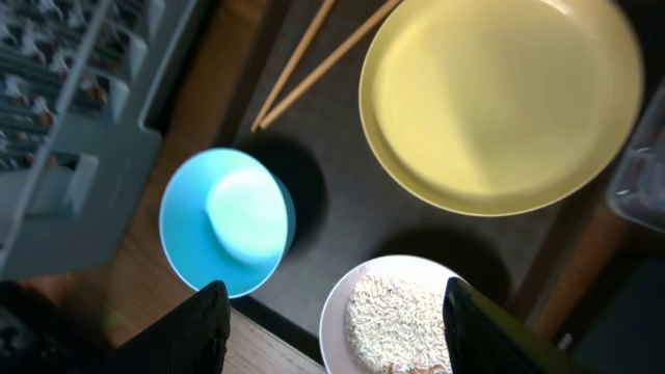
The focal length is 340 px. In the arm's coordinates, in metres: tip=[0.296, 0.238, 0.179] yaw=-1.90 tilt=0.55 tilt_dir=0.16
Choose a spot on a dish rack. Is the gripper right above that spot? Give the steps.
Dish rack: pixel (90, 53)
Going straight down, the gripper lands at: (396, 239)
Error right in the image ≈ -0.222 m
Error up in the image ≈ 0.145 m
Image right, in the arm's axes = (cos(yaw), sin(yaw)) = (cos(-1.90), sin(-1.90)) = (-0.323, -0.946)
Image up, in the arm's axes = (-sin(yaw), cos(yaw)) = (0.946, -0.323)
Move = error right × image right + error up × image up = -0.222 × (-0.323, -0.946) + 0.145 × (0.946, -0.323) = (0.209, 0.163) m
Target = tip + move = (0.296, 0.238) + (0.209, 0.163) = (0.505, 0.401) m
Distance to move = √(0.209² + 0.163²) = 0.265 m
Lined up (within 0.02 m)? 0.265 ≥ 0.02, so no
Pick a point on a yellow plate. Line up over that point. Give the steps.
Yellow plate: pixel (502, 78)
Going straight down, the gripper lands at: (396, 239)
Error right in the image ≈ 0.082 m
Error up in the image ≈ 0.127 m
Image right, in the arm's axes = (cos(yaw), sin(yaw)) = (cos(-1.90), sin(-1.90)) = (-0.323, -0.946)
Image up, in the arm's axes = (-sin(yaw), cos(yaw)) = (0.946, -0.323)
Move = error right × image right + error up × image up = 0.082 × (-0.323, -0.946) + 0.127 × (0.946, -0.323) = (0.094, -0.119) m
Target = tip + move = (0.296, 0.238) + (0.094, -0.119) = (0.390, 0.119) m
Distance to move = √(0.094² + (-0.119)²) = 0.152 m
Already lined up (within 0.02 m)? 0.152 ≥ 0.02, so no
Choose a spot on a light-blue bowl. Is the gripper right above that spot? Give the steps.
Light-blue bowl: pixel (227, 212)
Going straight down, the gripper lands at: (396, 239)
Error right in the image ≈ -0.158 m
Error up in the image ≈ 0.021 m
Image right, in the arm's axes = (cos(yaw), sin(yaw)) = (cos(-1.90), sin(-1.90)) = (-0.323, -0.946)
Image up, in the arm's axes = (-sin(yaw), cos(yaw)) = (0.946, -0.323)
Move = error right × image right + error up × image up = -0.158 × (-0.323, -0.946) + 0.021 × (0.946, -0.323) = (0.071, 0.143) m
Target = tip + move = (0.296, 0.238) + (0.071, 0.143) = (0.367, 0.381) m
Distance to move = √(0.071² + 0.143²) = 0.160 m
Lined up (within 0.02 m)? 0.160 ≥ 0.02, so no
